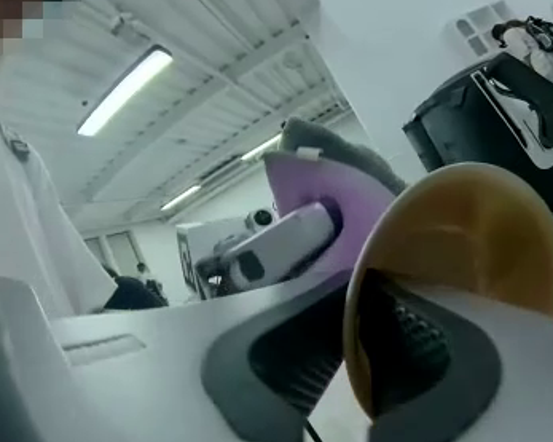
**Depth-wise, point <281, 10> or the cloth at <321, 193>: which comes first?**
cloth at <321, 193>

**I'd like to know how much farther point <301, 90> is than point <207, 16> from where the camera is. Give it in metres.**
2.04

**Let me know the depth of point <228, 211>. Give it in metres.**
5.72

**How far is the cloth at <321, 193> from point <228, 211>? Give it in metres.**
5.69

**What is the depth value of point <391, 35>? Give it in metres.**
1.94

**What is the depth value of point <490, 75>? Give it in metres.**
0.79

